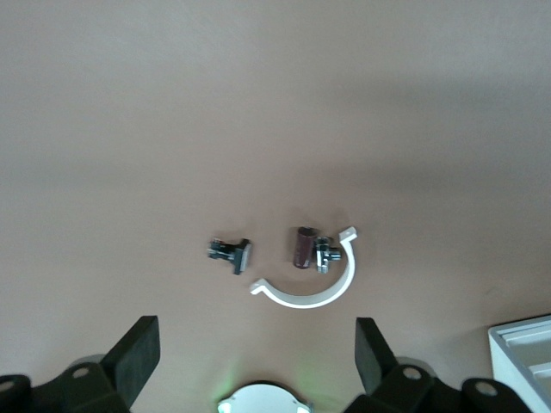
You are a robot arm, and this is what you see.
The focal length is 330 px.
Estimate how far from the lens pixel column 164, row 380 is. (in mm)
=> Depth: 677 millimetres.
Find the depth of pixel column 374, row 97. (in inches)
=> I'd estimate 17 inches.
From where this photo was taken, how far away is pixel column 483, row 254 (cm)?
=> Roughly 54 centimetres.
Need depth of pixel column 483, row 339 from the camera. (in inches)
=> It's about 24 inches away.
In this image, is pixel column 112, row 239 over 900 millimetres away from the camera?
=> Nope.
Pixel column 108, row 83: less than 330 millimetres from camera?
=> Nope.
